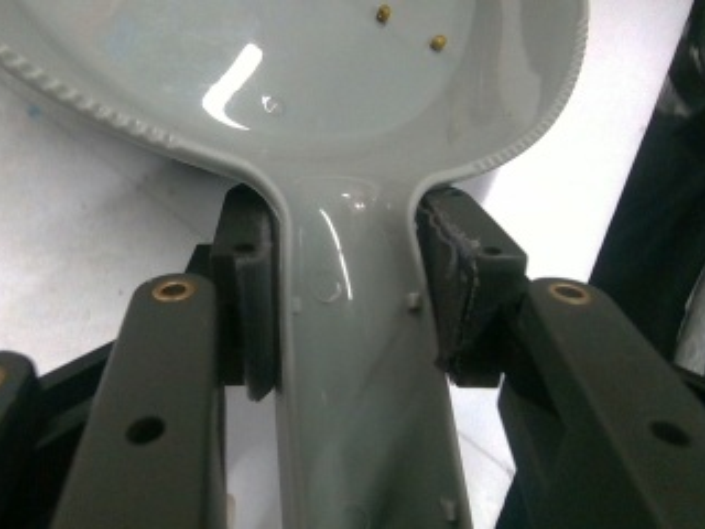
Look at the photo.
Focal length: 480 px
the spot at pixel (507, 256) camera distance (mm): 80
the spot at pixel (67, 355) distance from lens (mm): 96
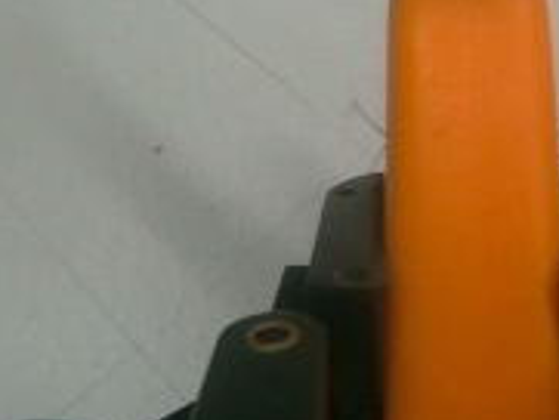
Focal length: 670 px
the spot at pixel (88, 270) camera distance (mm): 215
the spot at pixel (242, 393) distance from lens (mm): 64
